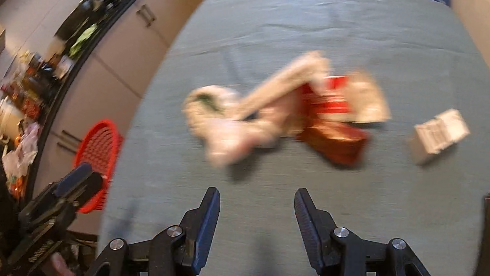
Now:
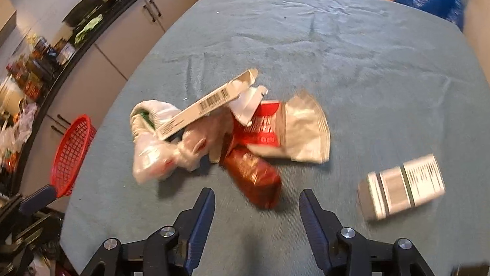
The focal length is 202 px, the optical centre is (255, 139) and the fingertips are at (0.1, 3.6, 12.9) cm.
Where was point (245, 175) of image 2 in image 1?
[333, 137]
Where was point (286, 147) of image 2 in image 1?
[357, 112]
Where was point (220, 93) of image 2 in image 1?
[299, 69]
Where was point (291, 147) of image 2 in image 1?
[360, 112]
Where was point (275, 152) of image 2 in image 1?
[347, 118]
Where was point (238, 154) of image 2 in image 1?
[319, 123]
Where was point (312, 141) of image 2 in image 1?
[373, 106]
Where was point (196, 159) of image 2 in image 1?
[278, 133]
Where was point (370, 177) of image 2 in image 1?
[417, 128]
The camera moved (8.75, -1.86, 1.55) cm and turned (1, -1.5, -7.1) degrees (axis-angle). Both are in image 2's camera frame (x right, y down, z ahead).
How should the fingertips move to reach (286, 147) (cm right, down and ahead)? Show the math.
Match in image 1: (357, 112)
Lens distortion: too large to triangulate
Depth by eye ~ 18.2 cm
Right of the camera = (x - centre x) * depth / focal length = (286 - 255) * 18.2 / 202 = 2.8 cm
Down from the camera = (y - centre y) * depth / focal length = (147 - 139) * 18.2 / 202 = 0.7 cm
From the fingertips = (right, down, depth) - fingertips = (2.8, 0.7, 18.2) - (0.1, 3.6, 12.9) = (2.7, -2.9, 5.3) cm
Between the fingers? no
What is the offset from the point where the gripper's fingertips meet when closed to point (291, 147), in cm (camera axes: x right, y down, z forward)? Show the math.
Match in image 1: (360, 112)
Lens distortion: too large to triangulate
Depth by eye ~ 18.2 cm
Right of the camera = (x - centre x) * depth / focal length = (291 - 255) * 18.2 / 202 = 3.2 cm
Down from the camera = (y - centre y) * depth / focal length = (147 - 139) * 18.2 / 202 = 0.7 cm
From the fingertips = (right, down, depth) - fingertips = (3.2, 0.7, 18.2) - (0.1, 3.6, 12.9) = (3.1, -2.9, 5.3) cm
Between the fingers? no
